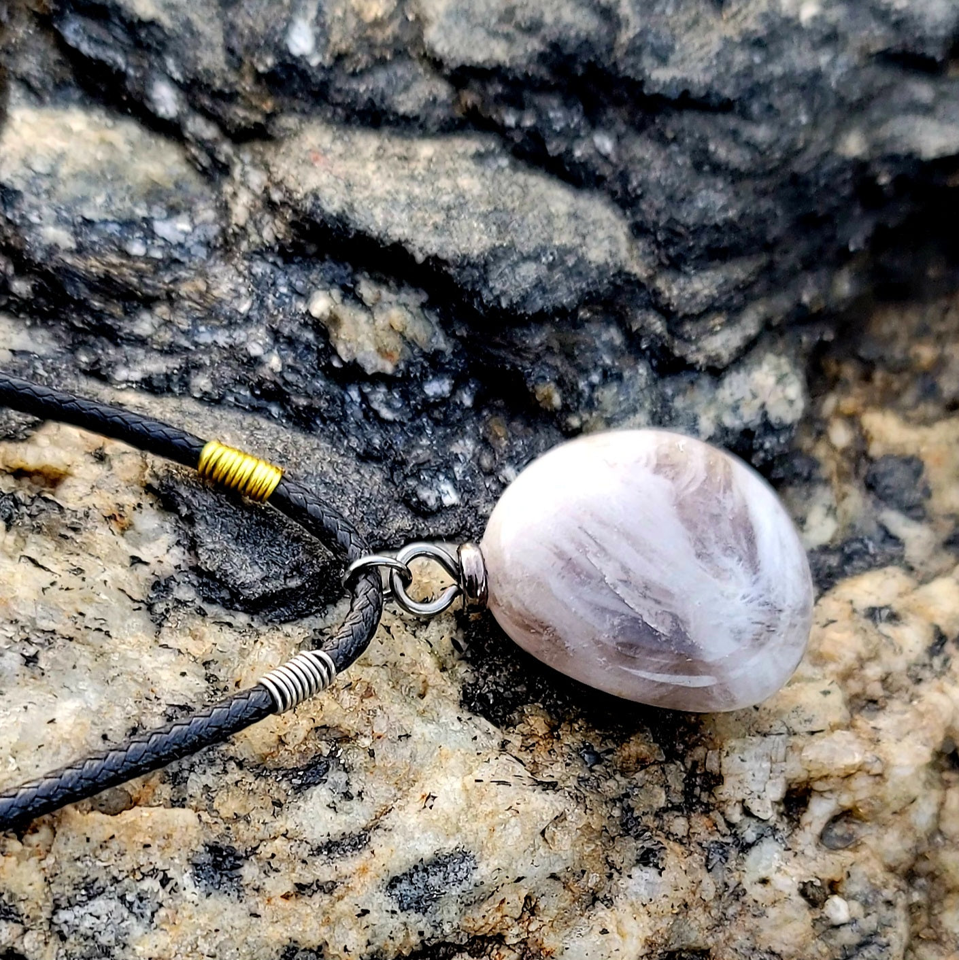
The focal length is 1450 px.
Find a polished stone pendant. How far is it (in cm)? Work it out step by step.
Pixel: (650, 571)
Opposite edges: (494, 508), (809, 635)
Apparent size = sqrt((809 - 494)**2 + (635 - 508)**2) = 340 px
Physical size ~ 2.5 cm
Depth = focal length * physical size / apparent size = 1450 * 2.5 / 340 = 10.7 cm
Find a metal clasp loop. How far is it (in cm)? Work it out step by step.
Pixel: (441, 556)
Opposite edges: (345, 573), (485, 579)
Apparent size = sqrt((485 - 345)**2 + (579 - 573)**2) = 140 px
Physical size ~ 1.1 cm
Depth = focal length * physical size / apparent size = 1450 * 1.1 / 140 = 11.4 cm
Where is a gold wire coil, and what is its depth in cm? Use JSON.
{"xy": [238, 470], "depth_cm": 10.8}
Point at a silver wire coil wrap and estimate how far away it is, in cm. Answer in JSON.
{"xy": [300, 678], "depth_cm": 9.9}
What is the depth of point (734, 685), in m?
0.106
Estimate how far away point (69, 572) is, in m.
0.104
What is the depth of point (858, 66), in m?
0.119
